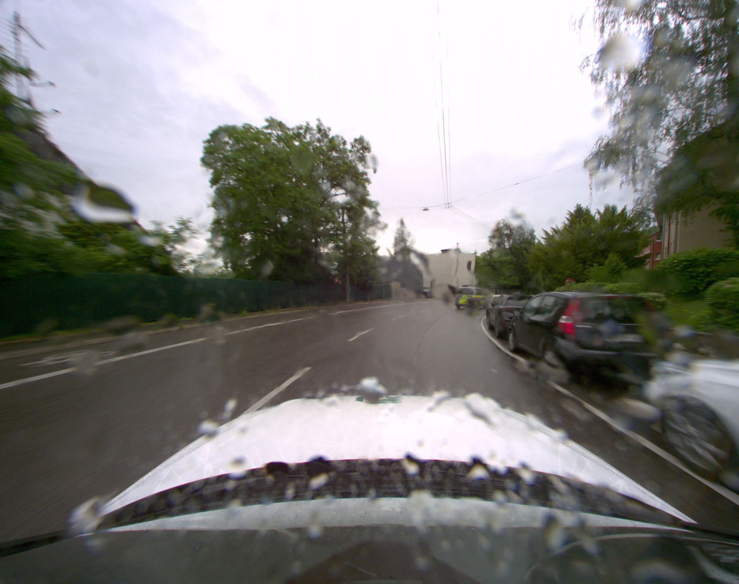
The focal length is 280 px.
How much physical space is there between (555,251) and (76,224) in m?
27.8

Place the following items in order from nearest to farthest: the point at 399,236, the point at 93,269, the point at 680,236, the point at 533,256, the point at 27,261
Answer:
the point at 27,261 → the point at 93,269 → the point at 680,236 → the point at 533,256 → the point at 399,236

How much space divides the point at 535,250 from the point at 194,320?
24.8 meters

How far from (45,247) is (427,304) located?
25.2 meters

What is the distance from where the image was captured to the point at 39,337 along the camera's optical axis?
7.18m

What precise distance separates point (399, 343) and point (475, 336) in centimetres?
315

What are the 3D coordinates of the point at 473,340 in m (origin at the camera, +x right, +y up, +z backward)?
(3.14, -1.58, -8.82)

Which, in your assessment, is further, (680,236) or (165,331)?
(680,236)

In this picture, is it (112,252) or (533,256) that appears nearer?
(112,252)

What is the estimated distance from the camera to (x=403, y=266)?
40657 mm

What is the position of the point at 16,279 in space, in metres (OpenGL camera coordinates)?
(-8.98, 0.27, -6.93)

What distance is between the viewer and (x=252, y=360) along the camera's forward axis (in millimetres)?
5870

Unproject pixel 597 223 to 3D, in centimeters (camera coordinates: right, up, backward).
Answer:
(1704, 507, -2116)

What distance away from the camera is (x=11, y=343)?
21.7ft

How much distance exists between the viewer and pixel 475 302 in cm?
2277

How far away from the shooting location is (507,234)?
185ft

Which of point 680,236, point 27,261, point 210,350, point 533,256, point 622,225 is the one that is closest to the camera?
point 210,350

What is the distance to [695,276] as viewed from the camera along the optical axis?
9.38 m

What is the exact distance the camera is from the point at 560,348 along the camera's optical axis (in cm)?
459

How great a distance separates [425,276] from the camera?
1989 inches

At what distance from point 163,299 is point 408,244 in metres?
54.8

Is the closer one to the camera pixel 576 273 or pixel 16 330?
pixel 16 330

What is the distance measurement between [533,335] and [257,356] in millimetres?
5951
